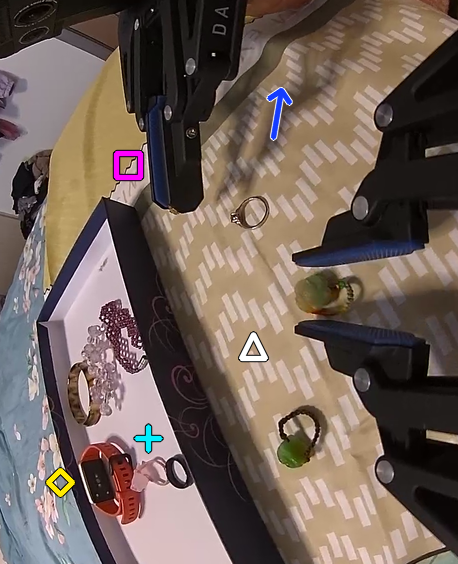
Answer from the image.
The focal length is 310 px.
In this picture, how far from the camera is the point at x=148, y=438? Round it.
19 cm
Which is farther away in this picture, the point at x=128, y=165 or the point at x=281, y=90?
the point at x=128, y=165
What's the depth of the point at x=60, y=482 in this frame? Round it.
41 cm
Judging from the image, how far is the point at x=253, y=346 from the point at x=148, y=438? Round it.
11 cm
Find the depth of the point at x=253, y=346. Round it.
15 cm
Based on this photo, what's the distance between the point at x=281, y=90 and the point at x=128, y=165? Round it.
17 cm
